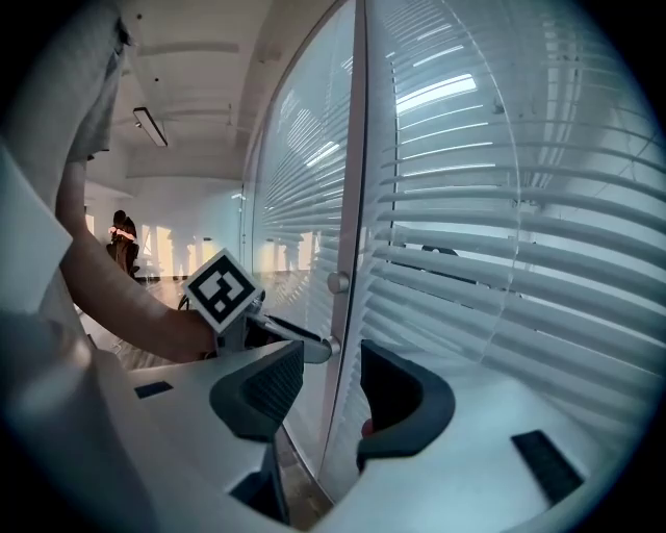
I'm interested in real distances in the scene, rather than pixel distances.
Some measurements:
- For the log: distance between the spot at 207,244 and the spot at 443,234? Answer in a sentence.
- The spot at 443,234 lies at a distance from the spot at 207,244 of about 4507 mm.
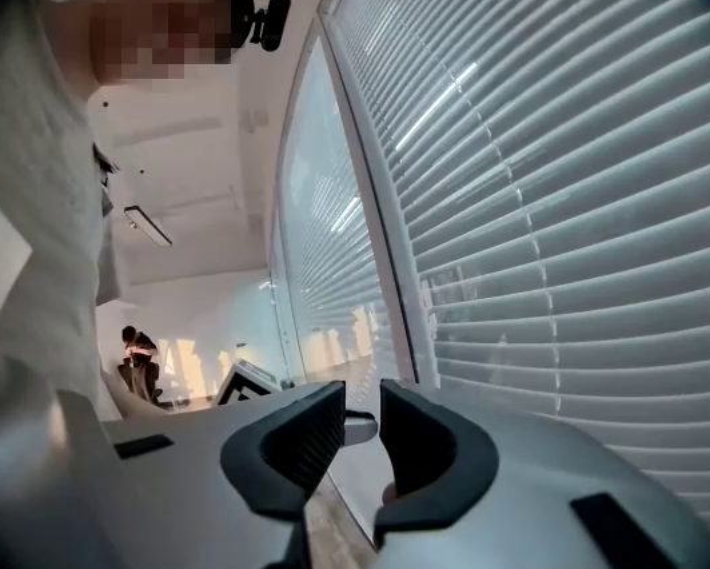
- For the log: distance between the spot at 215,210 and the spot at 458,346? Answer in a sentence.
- The spot at 458,346 lies at a distance from the spot at 215,210 of about 4189 mm.
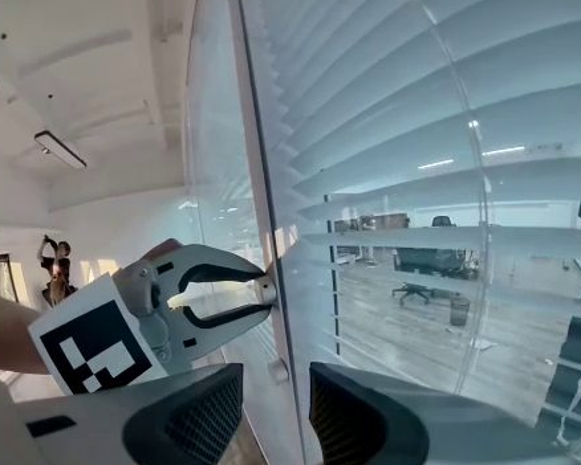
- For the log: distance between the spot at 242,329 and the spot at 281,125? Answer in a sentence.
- The spot at 281,125 lies at a distance from the spot at 242,329 of about 212 mm.
